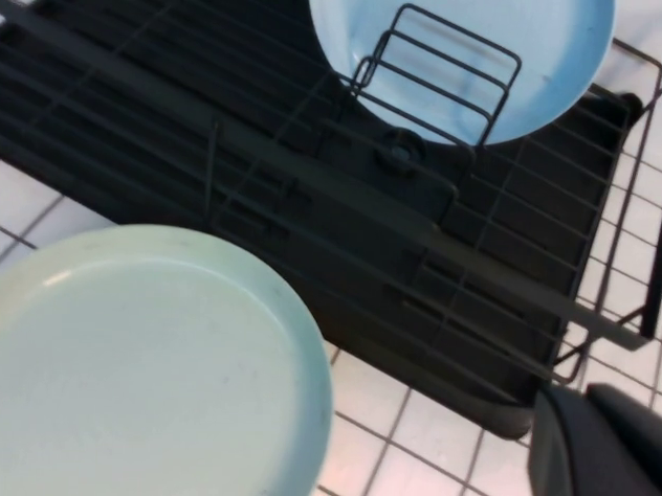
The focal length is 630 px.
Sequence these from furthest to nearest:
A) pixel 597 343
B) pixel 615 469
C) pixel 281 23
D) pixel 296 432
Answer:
pixel 281 23 → pixel 597 343 → pixel 296 432 → pixel 615 469

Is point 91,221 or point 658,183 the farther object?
point 658,183

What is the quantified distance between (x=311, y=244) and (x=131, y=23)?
0.761 feet

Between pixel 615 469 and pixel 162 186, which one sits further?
pixel 162 186

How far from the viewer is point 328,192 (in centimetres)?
29.5

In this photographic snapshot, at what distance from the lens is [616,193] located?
1.711 ft

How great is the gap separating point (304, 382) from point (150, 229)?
122 mm

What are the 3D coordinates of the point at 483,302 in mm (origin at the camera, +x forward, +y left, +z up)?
(424, -101, -37)

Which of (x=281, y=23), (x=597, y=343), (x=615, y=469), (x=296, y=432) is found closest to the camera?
(x=615, y=469)

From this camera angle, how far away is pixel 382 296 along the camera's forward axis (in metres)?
0.405

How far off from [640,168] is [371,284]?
285 millimetres

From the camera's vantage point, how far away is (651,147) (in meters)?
0.544

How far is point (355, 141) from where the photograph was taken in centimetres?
47.5

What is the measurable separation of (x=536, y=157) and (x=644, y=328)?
24.5cm

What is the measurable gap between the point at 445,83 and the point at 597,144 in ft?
0.494

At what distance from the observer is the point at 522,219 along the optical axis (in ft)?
1.559

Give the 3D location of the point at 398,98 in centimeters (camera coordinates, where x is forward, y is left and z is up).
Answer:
(47.5, -5.0, 11.1)

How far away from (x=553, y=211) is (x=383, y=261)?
15.2 centimetres

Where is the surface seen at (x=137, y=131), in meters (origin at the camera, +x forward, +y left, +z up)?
(0.436, 0.133, 0.080)

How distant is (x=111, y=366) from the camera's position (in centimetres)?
33.3

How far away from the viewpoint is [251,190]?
1.404 feet

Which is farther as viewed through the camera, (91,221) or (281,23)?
(281,23)

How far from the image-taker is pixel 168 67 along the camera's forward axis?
1.551 feet
